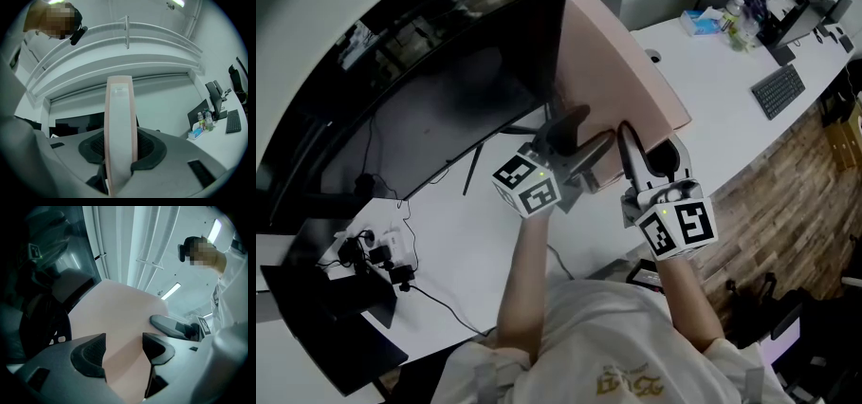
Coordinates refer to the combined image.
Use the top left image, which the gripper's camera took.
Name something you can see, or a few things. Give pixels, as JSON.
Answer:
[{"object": "folder", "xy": [119, 131]}, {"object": "pale label", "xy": [118, 89]}]

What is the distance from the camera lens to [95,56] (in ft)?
2.301

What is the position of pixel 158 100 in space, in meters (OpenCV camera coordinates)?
(0.505, 0.027, 0.785)

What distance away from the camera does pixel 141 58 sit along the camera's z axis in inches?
33.15

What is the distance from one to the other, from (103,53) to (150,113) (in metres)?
1.070

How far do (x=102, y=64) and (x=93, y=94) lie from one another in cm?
49.9

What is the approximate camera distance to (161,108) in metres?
0.729

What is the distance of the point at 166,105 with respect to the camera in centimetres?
74.1

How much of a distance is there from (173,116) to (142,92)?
583 mm

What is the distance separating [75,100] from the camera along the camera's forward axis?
84.4 cm

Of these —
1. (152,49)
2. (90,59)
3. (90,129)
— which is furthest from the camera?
(152,49)

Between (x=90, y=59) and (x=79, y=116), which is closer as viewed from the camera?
(x=79, y=116)

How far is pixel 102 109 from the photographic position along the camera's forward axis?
76.8cm

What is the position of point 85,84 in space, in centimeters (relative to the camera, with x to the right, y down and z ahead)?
(-61.3, -22.5, 82.5)

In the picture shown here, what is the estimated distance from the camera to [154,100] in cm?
78.8

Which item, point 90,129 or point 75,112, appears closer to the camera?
point 90,129

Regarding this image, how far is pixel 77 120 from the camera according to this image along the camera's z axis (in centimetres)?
29.9

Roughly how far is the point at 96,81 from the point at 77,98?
1.468ft
